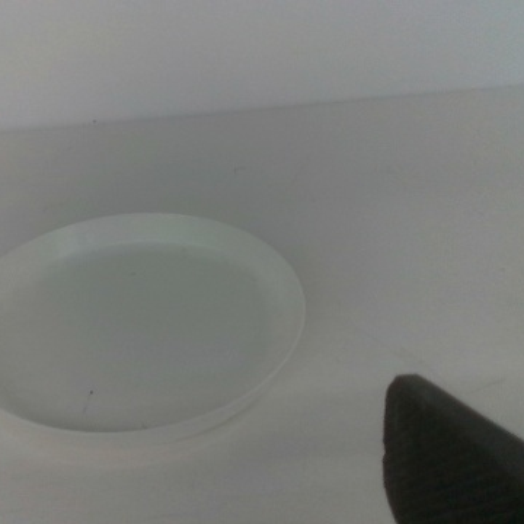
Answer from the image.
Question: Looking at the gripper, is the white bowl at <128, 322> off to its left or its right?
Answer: Left.

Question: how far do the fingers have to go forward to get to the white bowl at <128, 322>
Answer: ~230 mm.

